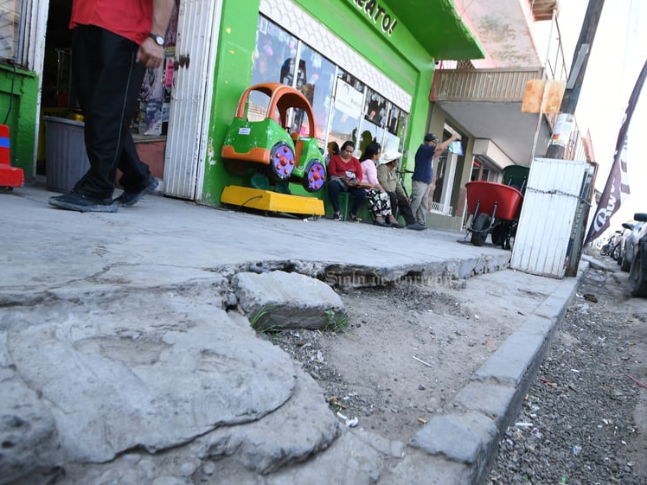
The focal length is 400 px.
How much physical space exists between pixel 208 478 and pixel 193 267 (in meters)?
0.88

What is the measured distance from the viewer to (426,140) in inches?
287

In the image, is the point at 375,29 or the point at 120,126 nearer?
the point at 120,126

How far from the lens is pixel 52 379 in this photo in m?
0.84

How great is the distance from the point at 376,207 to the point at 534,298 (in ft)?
12.4

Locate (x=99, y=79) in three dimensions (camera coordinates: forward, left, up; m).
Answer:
(2.53, 1.37, 1.00)

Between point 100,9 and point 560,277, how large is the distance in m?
5.04

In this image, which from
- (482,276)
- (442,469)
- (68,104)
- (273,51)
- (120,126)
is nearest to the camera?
(442,469)

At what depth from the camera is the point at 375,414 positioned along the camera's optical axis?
125 cm

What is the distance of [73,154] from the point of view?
3.41 m

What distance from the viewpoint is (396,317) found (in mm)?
2166

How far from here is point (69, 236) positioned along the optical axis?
5.83ft

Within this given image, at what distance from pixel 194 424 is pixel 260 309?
662mm

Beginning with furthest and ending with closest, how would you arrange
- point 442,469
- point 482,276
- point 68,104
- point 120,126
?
1. point 68,104
2. point 482,276
3. point 120,126
4. point 442,469

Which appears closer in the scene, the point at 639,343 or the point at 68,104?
the point at 639,343

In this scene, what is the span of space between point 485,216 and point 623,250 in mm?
7270

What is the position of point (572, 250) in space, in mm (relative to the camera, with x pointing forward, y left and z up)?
(4977, -3148, -99)

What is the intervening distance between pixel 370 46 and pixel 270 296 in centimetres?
666

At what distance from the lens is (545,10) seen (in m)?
9.51

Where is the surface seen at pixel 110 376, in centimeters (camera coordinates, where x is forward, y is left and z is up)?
(89, 46, -29)

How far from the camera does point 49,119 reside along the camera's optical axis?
3.29 meters

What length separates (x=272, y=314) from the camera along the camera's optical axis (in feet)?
5.08

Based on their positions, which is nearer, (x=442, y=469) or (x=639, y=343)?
(x=442, y=469)
